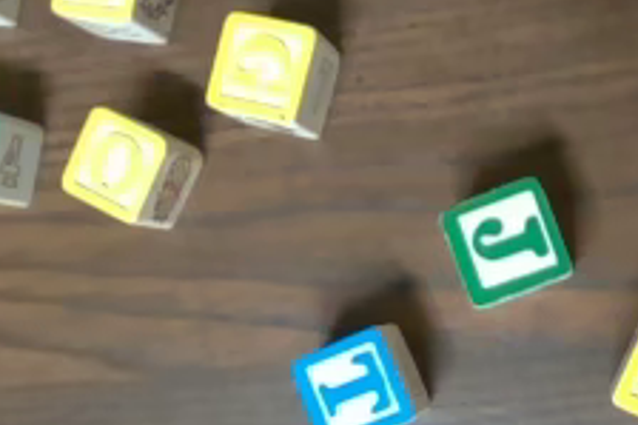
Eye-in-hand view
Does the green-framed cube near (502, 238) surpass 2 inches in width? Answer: nope
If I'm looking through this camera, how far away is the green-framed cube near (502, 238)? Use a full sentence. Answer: The depth of the green-framed cube near (502, 238) is 264 millimetres.
